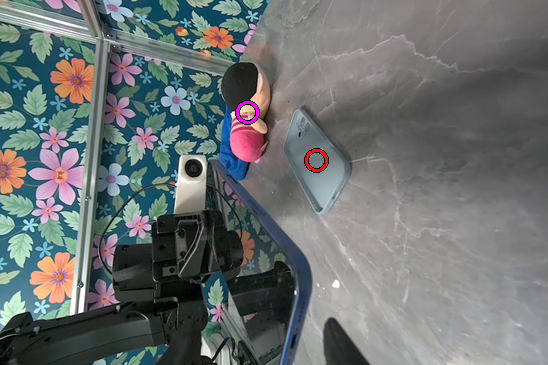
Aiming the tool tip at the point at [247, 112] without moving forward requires 1.5 cm to the left and 1.0 cm up.
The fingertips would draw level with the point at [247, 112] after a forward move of 42.3 cm.
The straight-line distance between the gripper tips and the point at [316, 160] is 26.5 cm.
